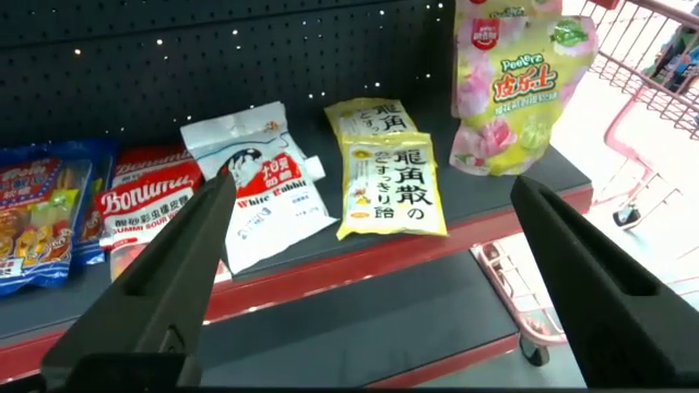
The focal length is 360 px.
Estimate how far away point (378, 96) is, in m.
0.629
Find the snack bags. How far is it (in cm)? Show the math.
Position in the image: (388, 186)
Endpoints: (343, 187), (436, 183)
Size in pixels = sqrt((436 - 343)**2 + (187 - 183)**2) = 93 px
Real size ~ 12.0 cm
Depth = focal length * real size / size in pixels = 360 * 12.0 / 93 = 46.5 cm
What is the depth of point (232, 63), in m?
0.513
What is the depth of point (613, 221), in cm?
108.1
